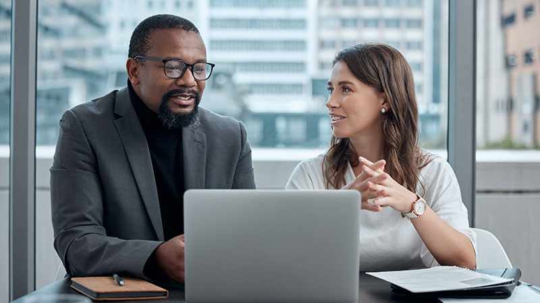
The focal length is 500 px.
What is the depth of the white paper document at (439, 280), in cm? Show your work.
Opposite edges: (367, 273), (513, 279)
Actual size ≈ 37.8 cm
Size in the image = √((513 - 367)² + (279 - 273)²) = 146 px
Depth = focal length · actual size / size in the image = 500 · 37.8 / 146 = 129.5 cm
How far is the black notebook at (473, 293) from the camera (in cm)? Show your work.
Opposite edges: (390, 284), (520, 282)
Actual size ≈ 31.0 cm
Size in the image = √((520 - 390)² + (284 - 282)²) = 130 px
Depth = focal length · actual size / size in the image = 500 · 31.0 / 130 = 119.2 cm
